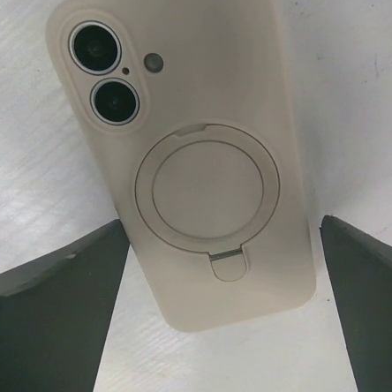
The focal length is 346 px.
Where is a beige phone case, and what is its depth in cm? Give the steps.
Location: (200, 154)
Endpoints: (102, 171), (292, 125)
Span in pixels = sqrt((292 - 102)^2 + (171 - 125)^2) = 195 px
Actual span: about 7.1 cm
Depth = focal length * actual span / span in pixels = 346 * 7.1 / 195 = 12.6 cm
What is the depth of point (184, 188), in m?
0.128
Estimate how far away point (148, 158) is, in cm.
12.3
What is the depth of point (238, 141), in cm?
12.2
